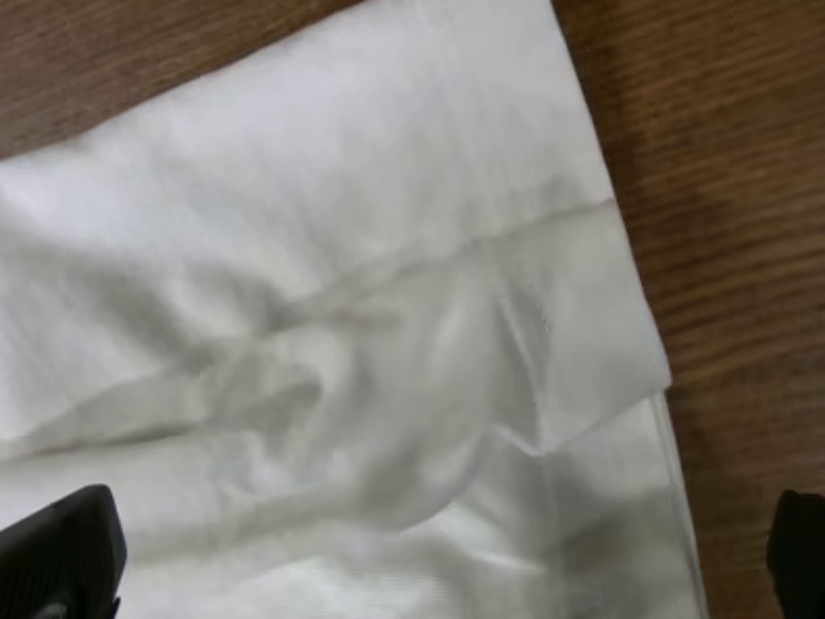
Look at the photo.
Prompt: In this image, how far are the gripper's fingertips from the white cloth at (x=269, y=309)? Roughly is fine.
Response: Estimated at 78 mm.

